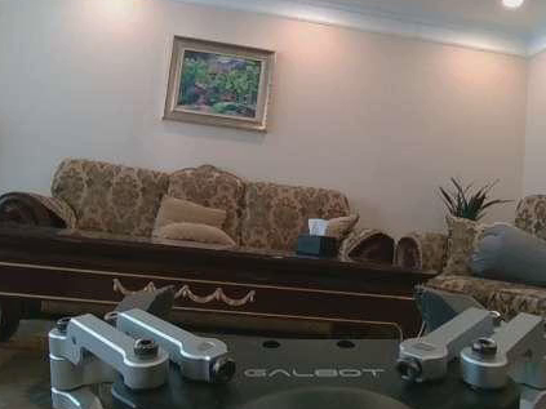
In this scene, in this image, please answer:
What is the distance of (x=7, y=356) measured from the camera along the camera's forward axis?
6.507 feet

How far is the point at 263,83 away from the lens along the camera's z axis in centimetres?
390.8

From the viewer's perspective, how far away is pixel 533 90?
165.18 inches

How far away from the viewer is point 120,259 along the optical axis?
161.4 cm

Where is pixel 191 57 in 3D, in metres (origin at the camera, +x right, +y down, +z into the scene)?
(-0.625, -1.132, 3.830)

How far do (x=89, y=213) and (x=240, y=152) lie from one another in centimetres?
118.9

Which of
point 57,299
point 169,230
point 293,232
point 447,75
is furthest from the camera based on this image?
point 447,75

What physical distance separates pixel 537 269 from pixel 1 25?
3823 mm

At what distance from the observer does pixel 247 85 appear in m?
3.889

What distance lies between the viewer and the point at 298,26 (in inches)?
157.14

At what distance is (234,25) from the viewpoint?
12.829 ft

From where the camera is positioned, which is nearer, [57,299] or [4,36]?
[57,299]

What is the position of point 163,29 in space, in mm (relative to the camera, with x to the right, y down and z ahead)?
(-845, -1354, 3822)

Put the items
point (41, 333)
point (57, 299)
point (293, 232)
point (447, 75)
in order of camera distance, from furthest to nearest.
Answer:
1. point (447, 75)
2. point (293, 232)
3. point (41, 333)
4. point (57, 299)

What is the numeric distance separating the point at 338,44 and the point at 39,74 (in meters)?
2.310

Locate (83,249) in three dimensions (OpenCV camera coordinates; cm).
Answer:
(-59.4, 14.1, 158.5)

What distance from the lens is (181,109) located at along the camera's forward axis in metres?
3.811

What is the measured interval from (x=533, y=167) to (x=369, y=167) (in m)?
1.360

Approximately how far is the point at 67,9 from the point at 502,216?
3.760m

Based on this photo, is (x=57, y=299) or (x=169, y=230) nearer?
(x=57, y=299)

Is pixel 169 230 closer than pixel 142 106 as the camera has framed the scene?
Yes

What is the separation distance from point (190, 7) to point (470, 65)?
2369mm

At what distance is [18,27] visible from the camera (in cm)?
365.2
